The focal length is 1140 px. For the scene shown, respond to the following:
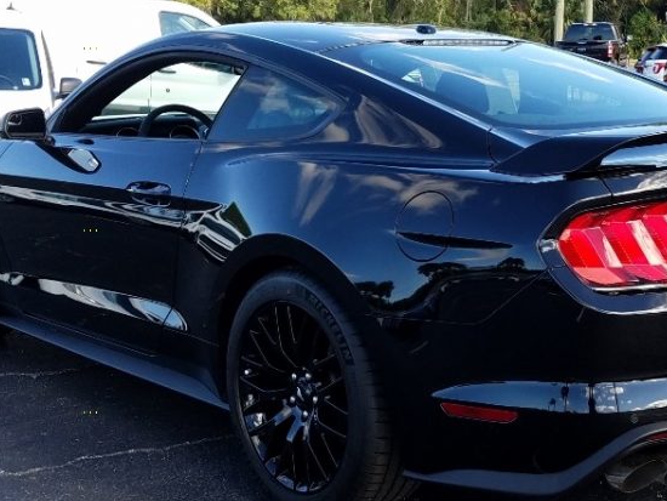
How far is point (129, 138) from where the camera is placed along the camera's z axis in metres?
4.33

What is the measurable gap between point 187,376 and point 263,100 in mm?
987

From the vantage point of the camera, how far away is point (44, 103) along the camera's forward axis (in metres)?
9.72

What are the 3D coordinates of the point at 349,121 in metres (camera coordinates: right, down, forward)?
(0.05, -0.39, 3.48)

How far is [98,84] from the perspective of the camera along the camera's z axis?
182 inches

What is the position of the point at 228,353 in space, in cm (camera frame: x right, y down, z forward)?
(-33, 33, 365)

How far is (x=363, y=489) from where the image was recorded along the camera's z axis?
3208 mm

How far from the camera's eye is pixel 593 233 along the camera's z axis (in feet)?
9.18

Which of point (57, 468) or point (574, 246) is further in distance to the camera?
point (57, 468)

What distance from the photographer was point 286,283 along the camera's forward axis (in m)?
3.37

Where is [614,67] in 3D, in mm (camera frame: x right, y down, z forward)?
(1097, -717, 4386)

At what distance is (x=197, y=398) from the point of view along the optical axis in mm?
3898

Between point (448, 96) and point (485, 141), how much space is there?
0.41m

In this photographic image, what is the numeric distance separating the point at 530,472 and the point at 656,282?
23.1 inches

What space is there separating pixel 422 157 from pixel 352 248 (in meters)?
0.33

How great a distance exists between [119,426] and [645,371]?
2338 millimetres

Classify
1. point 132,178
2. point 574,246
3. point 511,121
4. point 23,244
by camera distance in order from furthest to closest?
point 23,244, point 132,178, point 511,121, point 574,246

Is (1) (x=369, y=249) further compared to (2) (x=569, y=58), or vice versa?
(2) (x=569, y=58)

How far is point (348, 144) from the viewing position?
342 centimetres

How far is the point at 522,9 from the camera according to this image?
167ft

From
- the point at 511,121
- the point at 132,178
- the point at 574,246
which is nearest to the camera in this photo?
the point at 574,246

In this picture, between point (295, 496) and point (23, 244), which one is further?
point (23, 244)

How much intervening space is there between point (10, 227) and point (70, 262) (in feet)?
1.85
